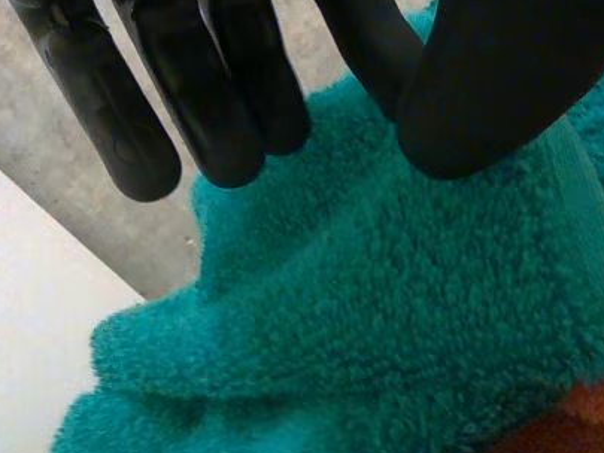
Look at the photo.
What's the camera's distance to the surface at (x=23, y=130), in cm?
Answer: 44.9
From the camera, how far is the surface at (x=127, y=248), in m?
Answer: 0.465
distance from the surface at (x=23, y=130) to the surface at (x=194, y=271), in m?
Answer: 0.172
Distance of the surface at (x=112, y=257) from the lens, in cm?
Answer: 46.5
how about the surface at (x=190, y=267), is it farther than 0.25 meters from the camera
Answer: yep
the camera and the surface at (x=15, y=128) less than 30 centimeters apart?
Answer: nope
